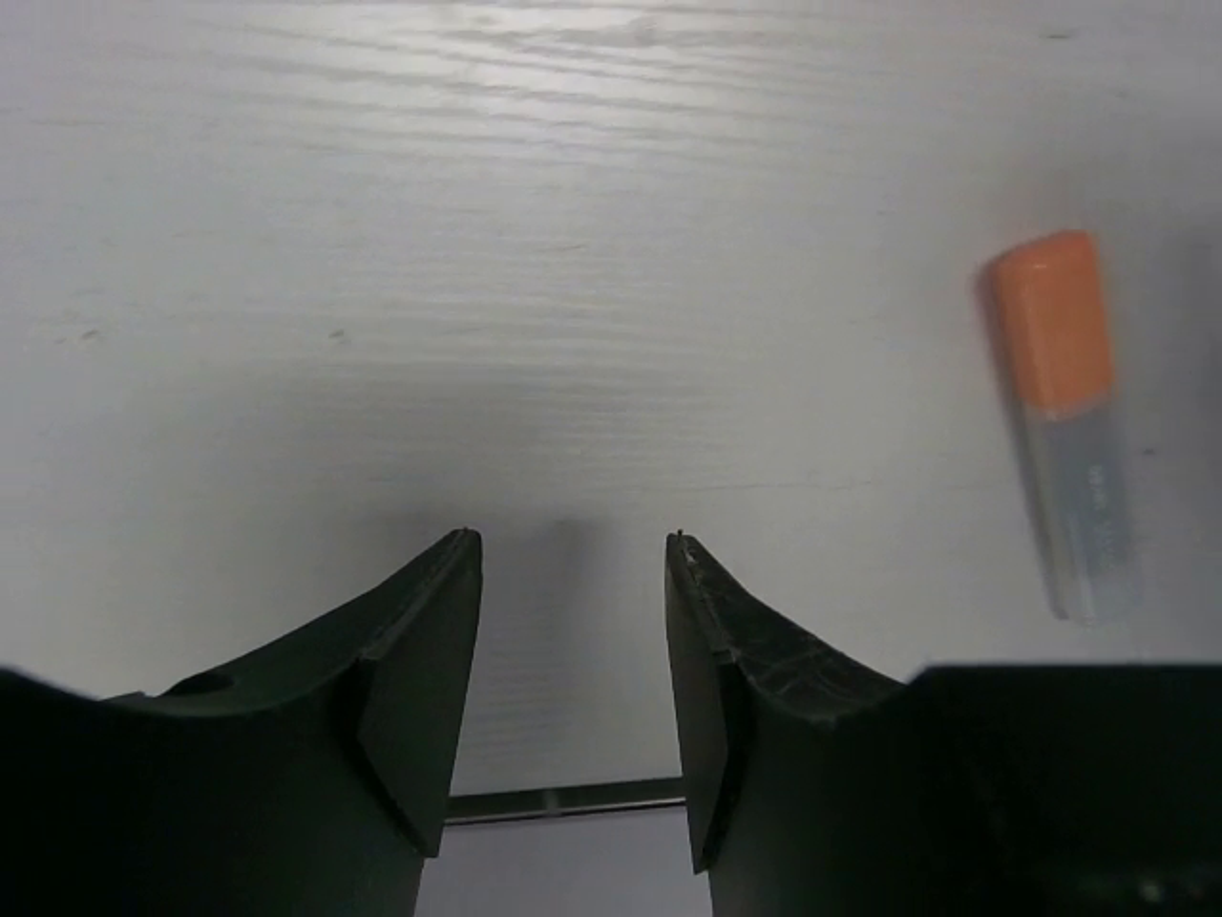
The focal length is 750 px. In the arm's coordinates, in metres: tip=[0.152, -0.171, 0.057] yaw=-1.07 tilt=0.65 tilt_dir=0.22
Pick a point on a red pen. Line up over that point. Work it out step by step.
Red pen: pixel (1060, 411)
Spot straight below the gripper: (539, 483)
Gap right in the picture ~ 0.135 m
Gap up in the picture ~ 0.019 m
Picture right, in the arm's axes = (cos(yaw), sin(yaw)) = (cos(-1.07), sin(-1.07)) = (0.480, -0.877)
Picture up, in the arm's axes = (-sin(yaw), cos(yaw)) = (0.877, 0.480)
Move = gap right * picture right + gap up * picture up = 0.135 * (0.480, -0.877) + 0.019 * (0.877, 0.480) = (0.081, -0.109) m
Target = tip + move = (0.152, -0.171) + (0.081, -0.109) = (0.233, -0.280) m
Distance to move = sqrt(0.081**2 + (-0.109)**2) = 0.136 m
Lined up to begin with (within 0.02 m)? 0.136 >= 0.02, so no
